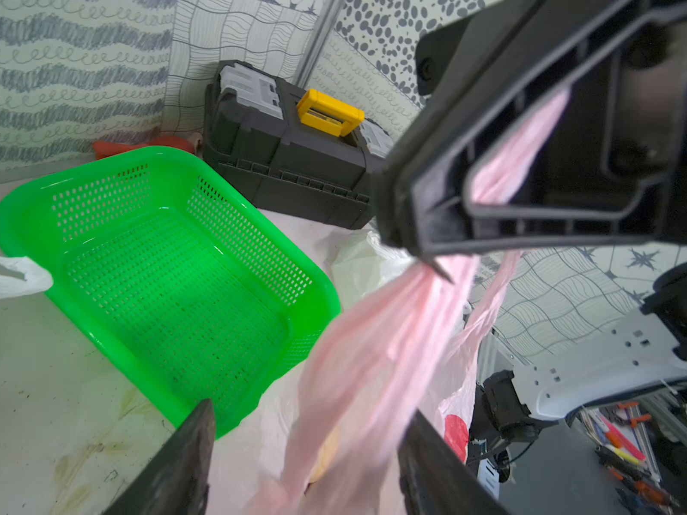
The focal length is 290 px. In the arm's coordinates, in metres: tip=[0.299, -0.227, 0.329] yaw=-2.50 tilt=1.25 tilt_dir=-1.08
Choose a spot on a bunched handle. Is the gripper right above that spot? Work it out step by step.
Bunched handle: at (402, 322)
Going straight down, the gripper lands at: (305, 414)
Gap right in the picture ~ 0.003 m
Gap up in the picture ~ 0.007 m
Picture right, in the arm's axes = (cos(yaw), sin(yaw)) = (cos(-2.50), sin(-2.50)) = (-0.801, -0.598)
Picture up, in the arm's axes = (-sin(yaw), cos(yaw)) = (0.598, -0.801)
Move = gap right * picture right + gap up * picture up = 0.003 * (-0.801, -0.598) + 0.007 * (0.598, -0.801) = (0.002, -0.007) m
New position = tip + move = (0.299, -0.227) + (0.002, -0.007) = (0.301, -0.234) m
Length of the move = sqrt(0.002**2 + (-0.007)**2) = 0.007 m
Lined up (within 0.02 m)? 0.007 < 0.02, so yes
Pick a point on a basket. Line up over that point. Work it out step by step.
Basket: at (90, 169)
Going straight down, the gripper lands at: (305, 414)
Gap right in the picture ~ -0.203 m
Gap up in the picture ~ 0.289 m
Picture right, in the arm's axes = (cos(yaw), sin(yaw)) = (cos(-2.50), sin(-2.50)) = (-0.801, -0.598)
Picture up, in the arm's axes = (-sin(yaw), cos(yaw)) = (0.598, -0.801)
Move = gap right * picture right + gap up * picture up = -0.203 * (-0.801, -0.598) + 0.289 * (0.598, -0.801) = (0.335, -0.110) m
New position = tip + move = (0.299, -0.227) + (0.335, -0.110) = (0.634, -0.337) m
Length of the move = sqrt(0.335**2 + (-0.110)**2) = 0.353 m
Already lined up (within 0.02 m)? 0.353 >= 0.02, so no
